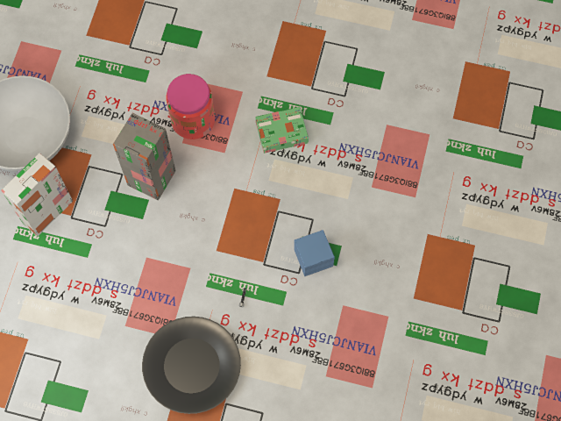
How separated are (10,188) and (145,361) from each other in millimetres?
389

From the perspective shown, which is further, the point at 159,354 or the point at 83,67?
the point at 83,67

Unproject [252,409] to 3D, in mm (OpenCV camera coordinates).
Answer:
(-49, 354, 1947)

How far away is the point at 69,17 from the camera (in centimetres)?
222.9

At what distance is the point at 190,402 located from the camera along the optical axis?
194.1cm

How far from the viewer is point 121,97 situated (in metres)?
2.165

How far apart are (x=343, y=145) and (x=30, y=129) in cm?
61.3

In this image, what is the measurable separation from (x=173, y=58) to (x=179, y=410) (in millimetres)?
710

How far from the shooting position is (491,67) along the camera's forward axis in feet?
7.173

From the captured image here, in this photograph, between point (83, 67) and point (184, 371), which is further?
point (83, 67)

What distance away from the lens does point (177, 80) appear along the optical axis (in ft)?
6.693

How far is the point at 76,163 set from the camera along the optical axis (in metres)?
2.115

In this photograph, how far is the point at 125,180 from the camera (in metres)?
2.072

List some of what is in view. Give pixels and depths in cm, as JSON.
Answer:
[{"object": "jar", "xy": [190, 106], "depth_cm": 202.1}, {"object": "cube", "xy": [314, 253], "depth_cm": 199.0}]

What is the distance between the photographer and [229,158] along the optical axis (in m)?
2.118

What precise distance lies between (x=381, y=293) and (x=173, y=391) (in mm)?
422

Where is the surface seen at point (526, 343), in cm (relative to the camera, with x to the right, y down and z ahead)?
(44.8, 24.2, 198.8)
